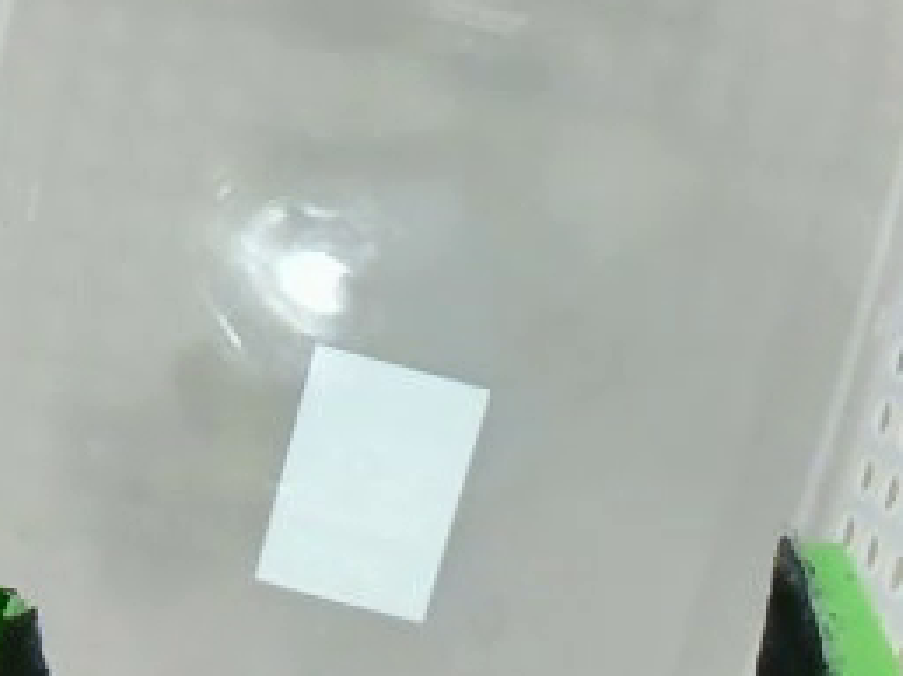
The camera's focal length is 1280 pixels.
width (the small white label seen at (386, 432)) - 3.5 cm
